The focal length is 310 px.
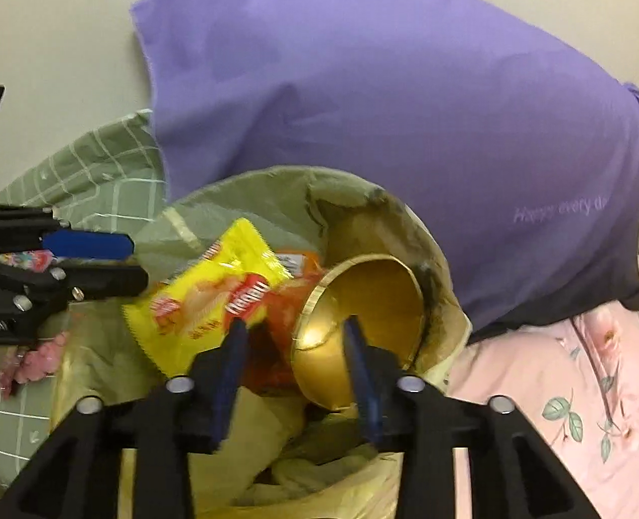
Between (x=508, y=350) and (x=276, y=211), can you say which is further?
(x=508, y=350)

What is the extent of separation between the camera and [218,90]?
0.25 m

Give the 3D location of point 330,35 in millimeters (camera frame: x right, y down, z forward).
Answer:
(15, -210, 239)

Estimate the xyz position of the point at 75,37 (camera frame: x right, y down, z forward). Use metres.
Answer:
(-0.304, -0.284, 0.225)

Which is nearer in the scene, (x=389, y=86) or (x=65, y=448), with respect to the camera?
(x=65, y=448)

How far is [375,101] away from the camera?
264 millimetres

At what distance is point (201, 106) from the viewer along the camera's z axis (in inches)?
10.24

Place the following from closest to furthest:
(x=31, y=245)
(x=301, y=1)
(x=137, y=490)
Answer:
(x=137, y=490), (x=31, y=245), (x=301, y=1)

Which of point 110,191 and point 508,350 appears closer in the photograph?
point 110,191

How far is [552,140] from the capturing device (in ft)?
1.06

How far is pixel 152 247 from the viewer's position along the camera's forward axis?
0.708 ft

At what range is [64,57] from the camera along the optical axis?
0.778 feet

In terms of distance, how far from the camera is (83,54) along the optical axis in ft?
0.81

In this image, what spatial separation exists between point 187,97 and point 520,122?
38.7cm

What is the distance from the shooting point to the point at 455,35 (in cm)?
25.5

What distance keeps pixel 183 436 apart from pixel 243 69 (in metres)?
0.29

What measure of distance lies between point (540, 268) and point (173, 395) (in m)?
0.55

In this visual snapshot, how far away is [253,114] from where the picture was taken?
256 mm

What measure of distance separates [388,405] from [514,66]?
0.41 meters

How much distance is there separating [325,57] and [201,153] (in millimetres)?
153

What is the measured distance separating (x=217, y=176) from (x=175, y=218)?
0.273ft

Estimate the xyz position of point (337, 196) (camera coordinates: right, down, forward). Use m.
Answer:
(0.013, -0.044, 0.218)

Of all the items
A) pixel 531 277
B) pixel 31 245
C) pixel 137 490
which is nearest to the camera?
pixel 137 490
